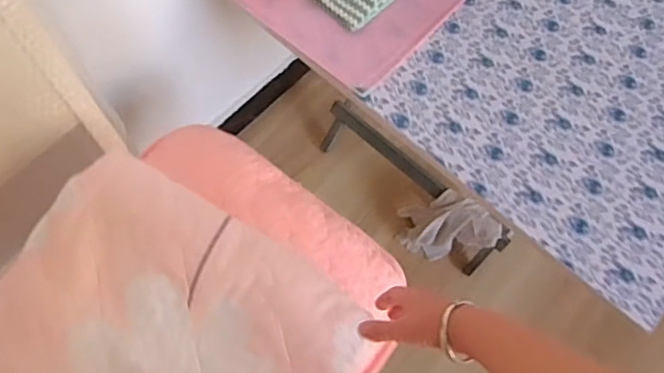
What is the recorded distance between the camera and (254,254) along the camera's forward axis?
25.67 inches

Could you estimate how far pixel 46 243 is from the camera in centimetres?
62.3

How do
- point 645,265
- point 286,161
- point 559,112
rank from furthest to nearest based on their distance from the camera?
point 286,161
point 559,112
point 645,265

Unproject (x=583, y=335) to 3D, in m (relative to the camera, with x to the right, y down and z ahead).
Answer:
(0.622, 0.365, 1.453)

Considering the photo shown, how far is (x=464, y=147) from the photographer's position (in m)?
0.771

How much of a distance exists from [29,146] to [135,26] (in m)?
0.496

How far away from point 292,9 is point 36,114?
384mm

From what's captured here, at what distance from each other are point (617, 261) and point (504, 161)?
0.182m

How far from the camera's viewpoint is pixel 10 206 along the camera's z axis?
96.0 centimetres

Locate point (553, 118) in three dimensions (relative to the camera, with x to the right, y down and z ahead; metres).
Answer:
(0.311, -0.097, 0.801)

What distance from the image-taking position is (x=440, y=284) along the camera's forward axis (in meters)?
1.382

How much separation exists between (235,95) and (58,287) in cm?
83.5

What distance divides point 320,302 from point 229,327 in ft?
0.334

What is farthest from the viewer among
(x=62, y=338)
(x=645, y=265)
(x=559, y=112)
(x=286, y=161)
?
(x=286, y=161)

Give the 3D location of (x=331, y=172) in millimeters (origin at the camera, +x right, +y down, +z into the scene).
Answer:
(-3, -37, 1425)

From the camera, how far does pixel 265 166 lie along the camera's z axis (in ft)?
2.810

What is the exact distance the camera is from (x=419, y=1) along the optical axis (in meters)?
0.872

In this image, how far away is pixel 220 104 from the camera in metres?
1.358

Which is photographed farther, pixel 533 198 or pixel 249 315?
pixel 533 198

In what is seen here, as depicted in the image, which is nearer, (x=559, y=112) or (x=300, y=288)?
(x=300, y=288)

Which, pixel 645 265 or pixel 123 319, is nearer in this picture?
pixel 123 319

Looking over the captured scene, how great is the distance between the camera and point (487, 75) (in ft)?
2.703

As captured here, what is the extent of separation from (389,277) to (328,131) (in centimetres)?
69.8
